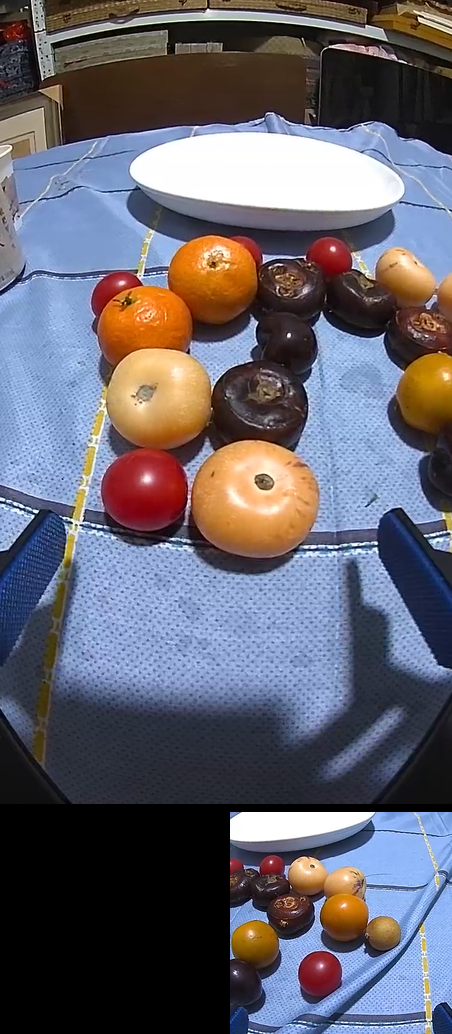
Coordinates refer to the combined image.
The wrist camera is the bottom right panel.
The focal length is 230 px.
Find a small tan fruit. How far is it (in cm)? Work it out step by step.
Location: (383, 932)
Edge pixels: (364, 933), (401, 933)
Size in pixels = 401 − 364 = 37 px
Actual size ≈ 2.8 cm
Depth = focal length × actual size ÷ size in pixels = 230 × 2.8 ÷ 37 = 17.4 cm
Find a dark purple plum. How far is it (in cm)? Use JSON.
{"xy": [240, 982], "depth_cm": 13.5}
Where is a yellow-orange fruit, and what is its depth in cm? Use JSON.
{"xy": [255, 943], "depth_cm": 15.3}
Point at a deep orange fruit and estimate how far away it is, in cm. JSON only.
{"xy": [344, 917], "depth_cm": 16.7}
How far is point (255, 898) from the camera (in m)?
0.210
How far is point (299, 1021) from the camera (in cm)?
12.7
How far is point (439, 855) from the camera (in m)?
0.282
